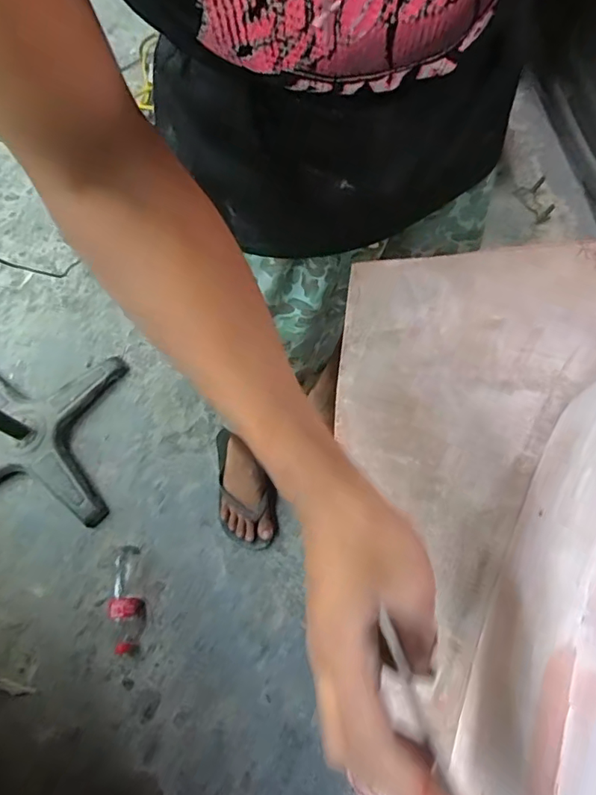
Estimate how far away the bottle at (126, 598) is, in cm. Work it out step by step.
Edge pixels: (126, 545), (126, 656)
Physical size ≈ 22.8 cm
Apparent size = 656 - 545 = 111 px
Focal length ≈ 500 px
Distance = focal length · physical size / apparent size = 500 · 22.8 / 111 = 102.7 cm
